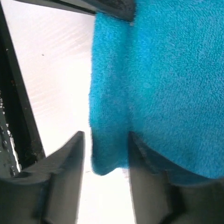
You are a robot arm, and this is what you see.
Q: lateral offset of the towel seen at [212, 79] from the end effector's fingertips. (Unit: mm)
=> Close to 70 mm to the right.
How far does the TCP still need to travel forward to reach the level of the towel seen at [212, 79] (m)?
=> 0.017 m along the approach axis.
